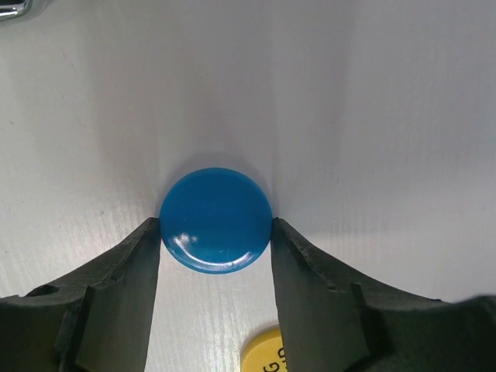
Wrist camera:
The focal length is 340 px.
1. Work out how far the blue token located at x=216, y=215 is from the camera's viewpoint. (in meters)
about 0.14 m
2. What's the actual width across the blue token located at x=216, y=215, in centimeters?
about 5 cm
